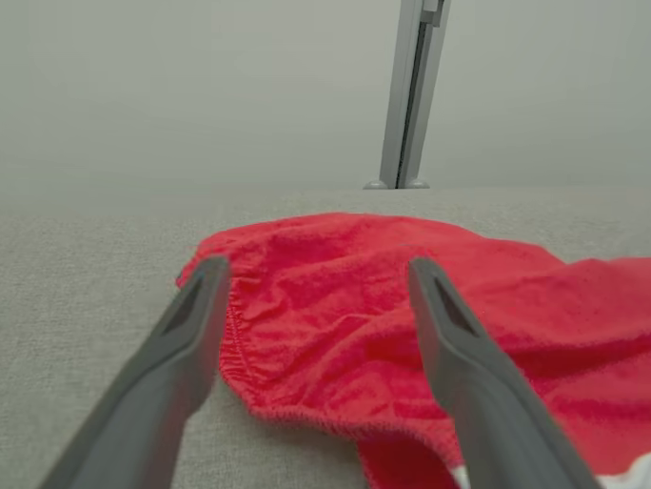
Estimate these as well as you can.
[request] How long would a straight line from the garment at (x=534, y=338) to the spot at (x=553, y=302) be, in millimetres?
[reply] 30 mm.
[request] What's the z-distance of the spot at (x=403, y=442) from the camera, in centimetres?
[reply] 18.3 cm.
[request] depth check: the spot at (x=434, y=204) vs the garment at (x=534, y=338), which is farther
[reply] The spot at (x=434, y=204).
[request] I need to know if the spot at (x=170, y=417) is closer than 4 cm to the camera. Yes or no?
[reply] No.
